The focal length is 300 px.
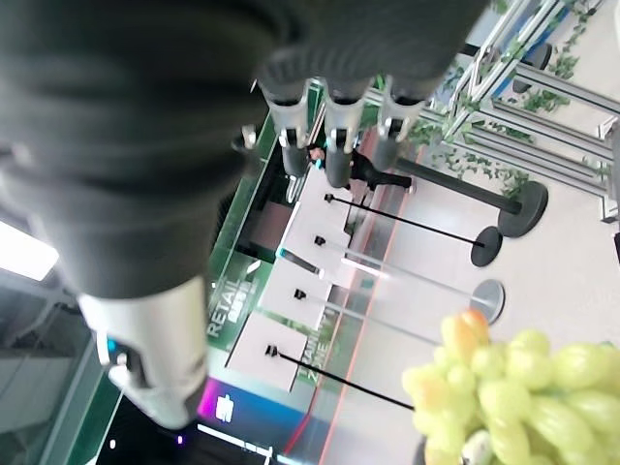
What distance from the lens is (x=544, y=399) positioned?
138mm

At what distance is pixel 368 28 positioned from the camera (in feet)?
0.242

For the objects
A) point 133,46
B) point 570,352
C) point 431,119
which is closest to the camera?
point 133,46

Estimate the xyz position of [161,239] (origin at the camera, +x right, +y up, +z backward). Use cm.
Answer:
(-3.1, 0.2, -7.1)

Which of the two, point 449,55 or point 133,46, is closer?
point 133,46

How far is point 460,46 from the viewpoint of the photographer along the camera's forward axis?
8.9 centimetres

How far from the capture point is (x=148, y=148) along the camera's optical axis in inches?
2.13

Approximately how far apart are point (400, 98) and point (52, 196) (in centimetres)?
13.9

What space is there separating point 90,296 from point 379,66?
0.336 feet

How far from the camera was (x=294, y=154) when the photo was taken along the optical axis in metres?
0.196

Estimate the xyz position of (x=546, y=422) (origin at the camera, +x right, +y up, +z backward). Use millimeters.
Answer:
(108, -76, -131)

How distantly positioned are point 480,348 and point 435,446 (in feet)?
0.192

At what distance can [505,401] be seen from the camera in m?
0.141

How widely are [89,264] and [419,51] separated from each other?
0.102 meters

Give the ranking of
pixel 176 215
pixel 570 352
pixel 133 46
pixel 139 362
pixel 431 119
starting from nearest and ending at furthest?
1. pixel 133 46
2. pixel 176 215
3. pixel 139 362
4. pixel 570 352
5. pixel 431 119

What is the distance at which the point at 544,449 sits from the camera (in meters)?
0.130

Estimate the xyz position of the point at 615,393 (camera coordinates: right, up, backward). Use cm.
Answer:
(13.6, -6.2, -12.7)

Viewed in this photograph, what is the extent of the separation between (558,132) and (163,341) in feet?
4.138

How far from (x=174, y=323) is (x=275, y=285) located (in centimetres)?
118.0

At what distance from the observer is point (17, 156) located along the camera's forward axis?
5.6 cm

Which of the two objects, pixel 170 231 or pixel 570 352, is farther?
pixel 570 352

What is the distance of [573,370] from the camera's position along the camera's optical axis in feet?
0.451
